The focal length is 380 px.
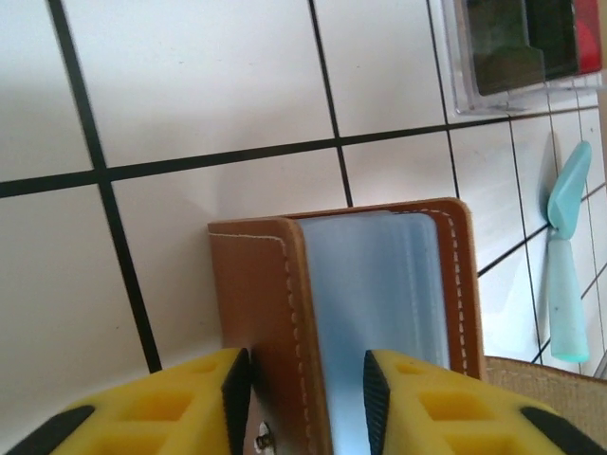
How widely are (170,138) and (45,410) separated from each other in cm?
8.4

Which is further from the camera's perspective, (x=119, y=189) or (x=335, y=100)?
(x=335, y=100)

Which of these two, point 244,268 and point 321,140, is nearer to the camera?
point 244,268

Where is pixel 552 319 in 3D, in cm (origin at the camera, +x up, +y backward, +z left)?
(-7.7, -31.7, -21.4)

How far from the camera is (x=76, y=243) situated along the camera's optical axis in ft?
0.338

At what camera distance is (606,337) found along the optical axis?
46.6 centimetres

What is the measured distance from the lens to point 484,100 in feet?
0.796

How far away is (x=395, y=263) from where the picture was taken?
0.289ft

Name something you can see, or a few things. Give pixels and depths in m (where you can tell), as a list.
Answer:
- clear card rack (462, 93)
- credit cards (517, 43): 0.220 m
- card holder (379, 285): 0.087 m

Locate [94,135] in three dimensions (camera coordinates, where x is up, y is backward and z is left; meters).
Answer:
(0.027, -0.106, 0.059)

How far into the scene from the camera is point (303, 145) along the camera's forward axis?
0.515 feet

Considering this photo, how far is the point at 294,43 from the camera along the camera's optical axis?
155mm

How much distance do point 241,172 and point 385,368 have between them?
8.7 cm

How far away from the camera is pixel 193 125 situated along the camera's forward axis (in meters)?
0.126

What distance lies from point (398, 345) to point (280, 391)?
31mm

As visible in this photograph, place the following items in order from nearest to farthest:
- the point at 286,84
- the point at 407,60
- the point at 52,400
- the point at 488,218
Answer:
the point at 52,400, the point at 286,84, the point at 407,60, the point at 488,218

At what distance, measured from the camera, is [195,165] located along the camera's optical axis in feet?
0.414
